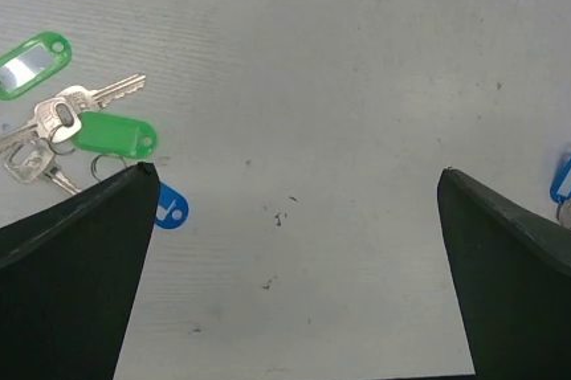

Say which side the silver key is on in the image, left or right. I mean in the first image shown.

left

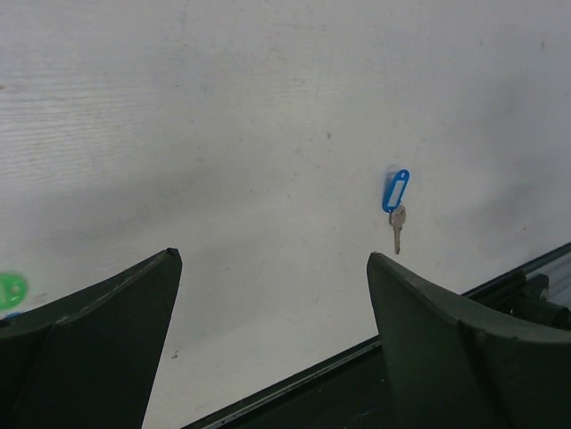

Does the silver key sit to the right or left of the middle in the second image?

right

